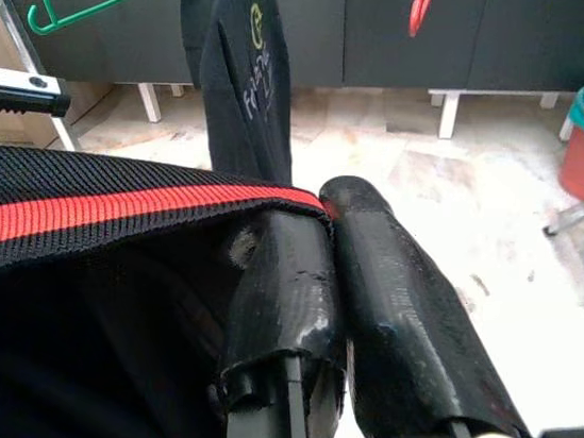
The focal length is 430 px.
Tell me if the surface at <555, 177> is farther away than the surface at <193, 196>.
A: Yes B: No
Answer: A
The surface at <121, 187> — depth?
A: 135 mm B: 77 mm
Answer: B
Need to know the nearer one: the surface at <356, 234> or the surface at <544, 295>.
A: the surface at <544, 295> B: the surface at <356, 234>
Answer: B
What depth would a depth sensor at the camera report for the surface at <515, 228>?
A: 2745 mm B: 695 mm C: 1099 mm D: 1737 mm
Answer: C
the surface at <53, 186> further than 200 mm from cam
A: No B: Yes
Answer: A
